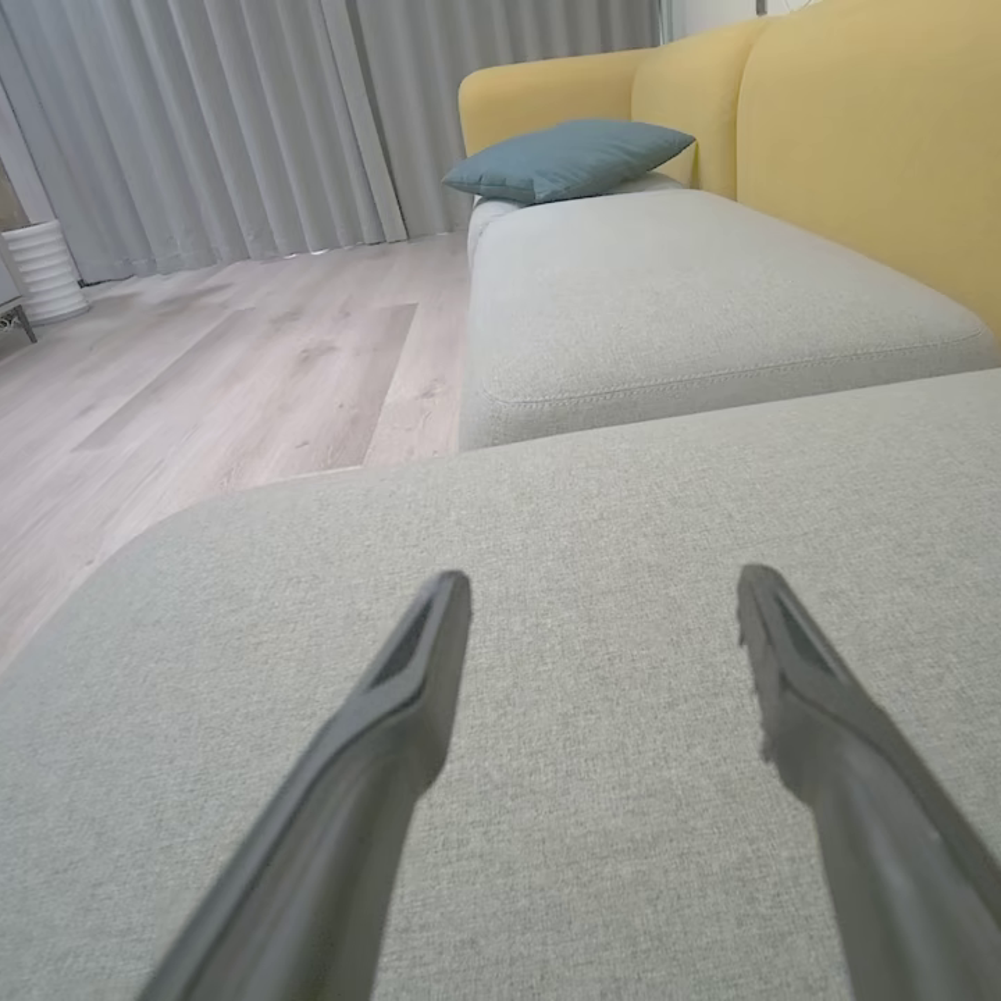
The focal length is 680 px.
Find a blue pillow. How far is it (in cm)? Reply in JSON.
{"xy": [579, 157], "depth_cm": 158.9}
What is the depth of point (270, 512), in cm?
43.8
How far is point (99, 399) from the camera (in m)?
1.83
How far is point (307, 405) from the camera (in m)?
1.62
